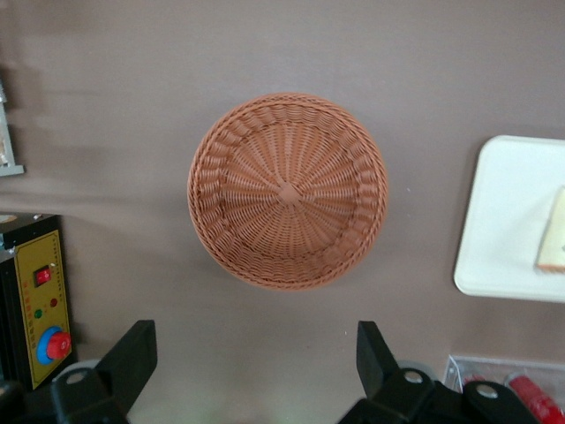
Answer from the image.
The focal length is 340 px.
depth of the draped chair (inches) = not in the image
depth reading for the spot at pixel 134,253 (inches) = 22.9
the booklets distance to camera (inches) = no booklets in view
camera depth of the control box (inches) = 20.5
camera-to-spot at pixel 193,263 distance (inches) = 23.1
